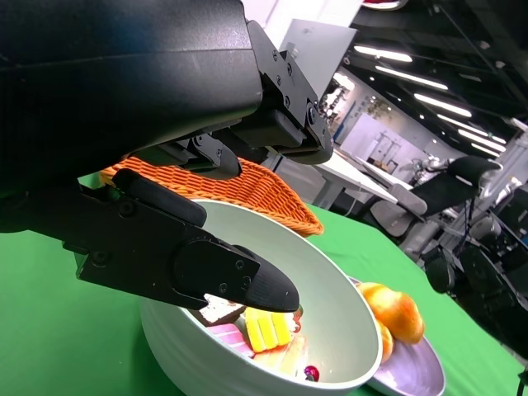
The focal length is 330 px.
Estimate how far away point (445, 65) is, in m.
4.78
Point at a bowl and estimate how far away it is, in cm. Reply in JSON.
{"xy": [202, 366], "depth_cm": 17.1}
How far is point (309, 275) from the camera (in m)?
0.33
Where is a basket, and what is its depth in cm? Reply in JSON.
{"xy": [257, 190], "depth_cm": 54.0}
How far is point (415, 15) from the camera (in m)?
4.13
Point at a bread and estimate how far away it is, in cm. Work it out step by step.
Location: (394, 308)
Endpoints: (371, 283), (421, 338)
Span in the image = sqrt((421 - 371)**2 + (338 - 283)**2) = 74 px
Real span ~ 8.8 cm
Depth = focal length * real span / span in the image = 330 * 8.8 / 74 = 39.2 cm
